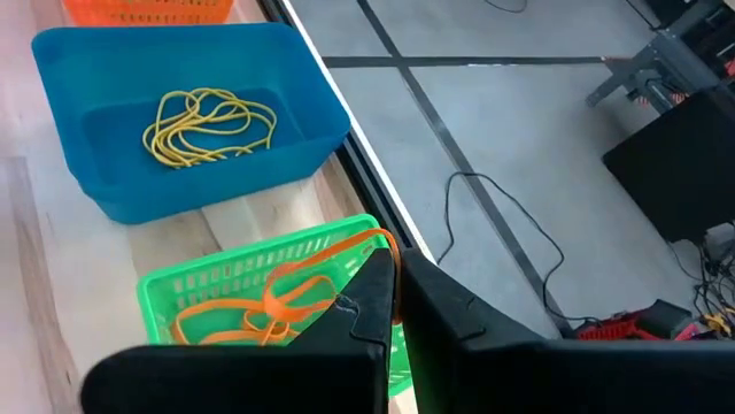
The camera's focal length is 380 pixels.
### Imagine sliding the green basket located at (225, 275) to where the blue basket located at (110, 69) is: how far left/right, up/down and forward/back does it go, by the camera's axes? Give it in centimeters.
10.3 centimeters to the left; 14.4 centimeters up; 4.5 centimeters forward.

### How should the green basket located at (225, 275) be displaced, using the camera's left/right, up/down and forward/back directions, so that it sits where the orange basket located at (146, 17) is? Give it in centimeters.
11.1 centimeters to the left; 21.1 centimeters up; 10.3 centimeters forward.

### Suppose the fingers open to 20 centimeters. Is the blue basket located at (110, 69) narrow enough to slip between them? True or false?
True.

